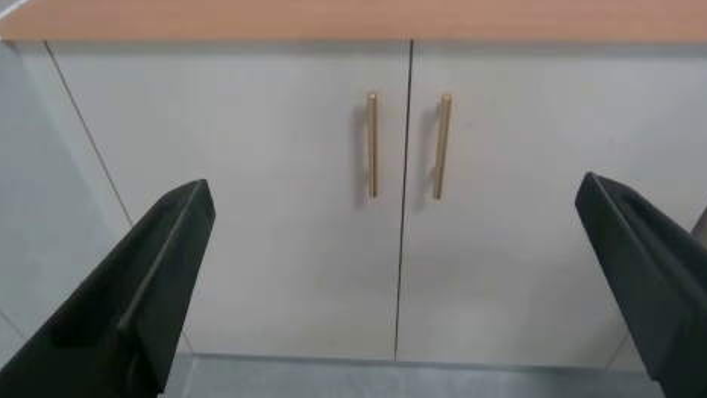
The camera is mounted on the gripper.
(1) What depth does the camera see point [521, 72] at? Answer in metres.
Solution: I'd estimate 0.517 m.
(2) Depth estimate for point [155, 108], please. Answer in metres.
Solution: It's about 0.584 m away.
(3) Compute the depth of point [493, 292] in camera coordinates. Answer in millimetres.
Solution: Looks like 780 mm.
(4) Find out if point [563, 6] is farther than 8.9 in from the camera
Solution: yes
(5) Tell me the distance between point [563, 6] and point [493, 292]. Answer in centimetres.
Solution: It's about 43.7 cm.
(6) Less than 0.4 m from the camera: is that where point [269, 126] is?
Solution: no
